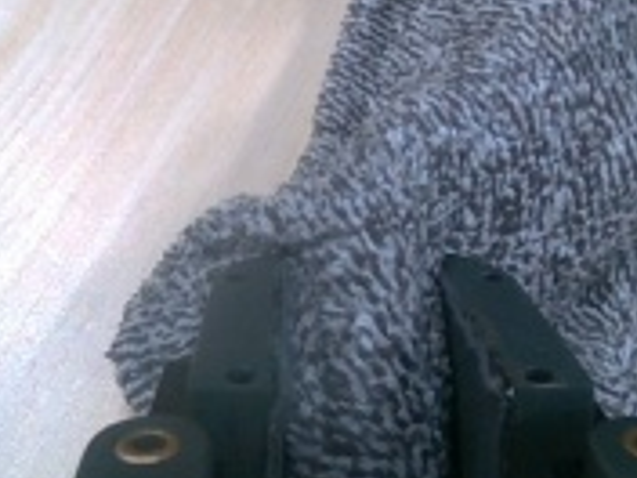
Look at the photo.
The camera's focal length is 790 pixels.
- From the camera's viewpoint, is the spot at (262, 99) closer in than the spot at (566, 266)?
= no
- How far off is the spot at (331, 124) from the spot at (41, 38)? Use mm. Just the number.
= 61
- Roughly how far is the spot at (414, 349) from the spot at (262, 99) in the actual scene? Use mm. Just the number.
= 94
